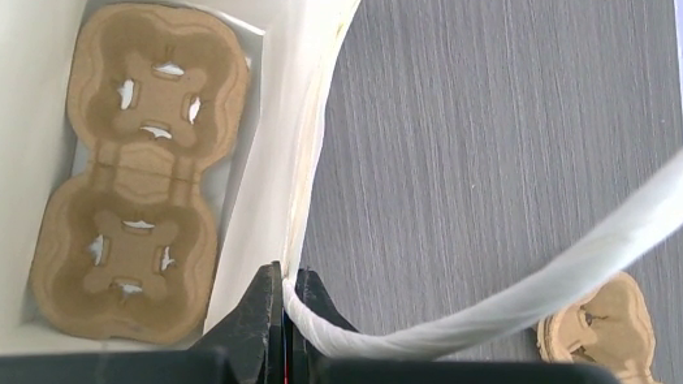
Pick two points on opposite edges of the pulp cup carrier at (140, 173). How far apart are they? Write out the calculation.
Actual size: about 20.4 cm
Opposite edges: (110, 337), (171, 7)
Size in pixels = sqrt((171 - 110)^2 + (337 - 7)^2) = 336 px
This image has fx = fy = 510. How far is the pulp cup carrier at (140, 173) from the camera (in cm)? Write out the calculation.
Depth = focal length * actual size / size in pixels = 510 * 20.4 / 336 = 31.0 cm
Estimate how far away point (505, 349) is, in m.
0.459
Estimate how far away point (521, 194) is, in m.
0.463
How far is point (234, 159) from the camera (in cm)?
33.3
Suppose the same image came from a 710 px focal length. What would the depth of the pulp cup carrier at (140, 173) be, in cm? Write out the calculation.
Depth = focal length * actual size / size in pixels = 710 * 20.4 / 336 = 43.1 cm
